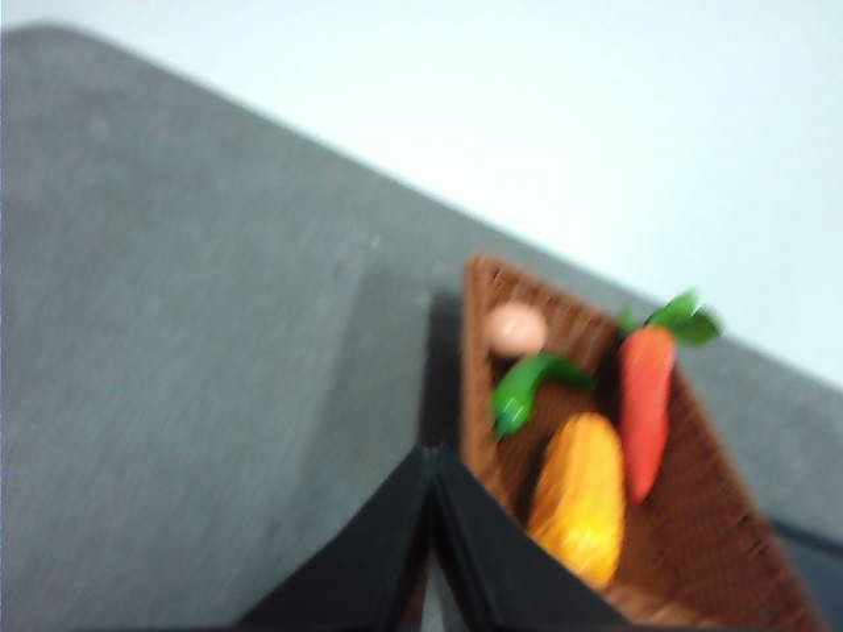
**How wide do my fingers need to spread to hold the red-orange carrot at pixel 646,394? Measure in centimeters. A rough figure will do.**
3 centimeters or so.

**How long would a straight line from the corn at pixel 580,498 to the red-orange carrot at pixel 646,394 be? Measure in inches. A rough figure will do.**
7 inches or so.

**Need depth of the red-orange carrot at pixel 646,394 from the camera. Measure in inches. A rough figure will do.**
The red-orange carrot at pixel 646,394 sits about 18 inches away.

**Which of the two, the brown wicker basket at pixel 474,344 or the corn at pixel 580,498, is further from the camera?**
The brown wicker basket is the more distant one.

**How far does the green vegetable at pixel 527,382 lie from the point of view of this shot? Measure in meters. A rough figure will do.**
Looks like 0.40 meters.

